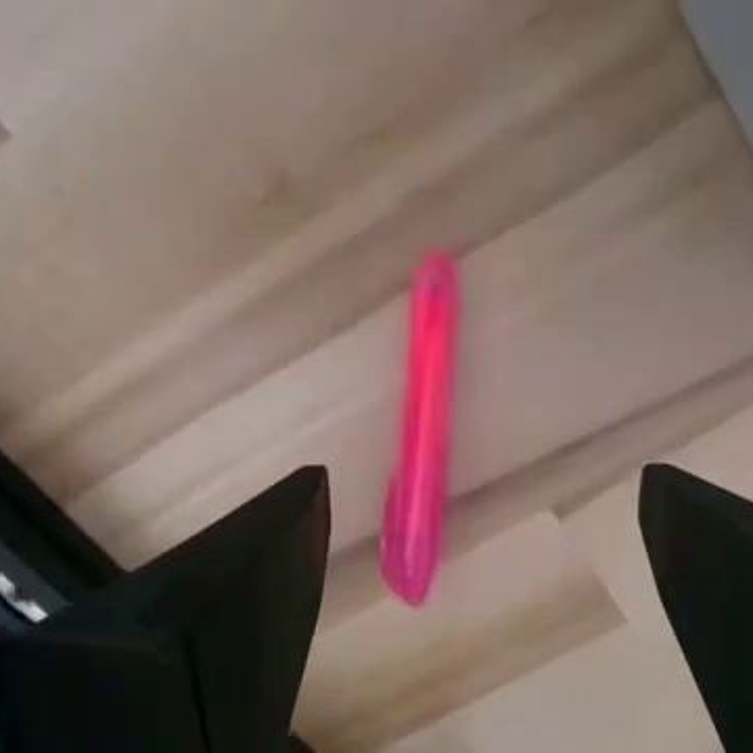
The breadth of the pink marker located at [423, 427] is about 1.3 centimeters.
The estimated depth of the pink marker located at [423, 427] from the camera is 15.7 centimeters.
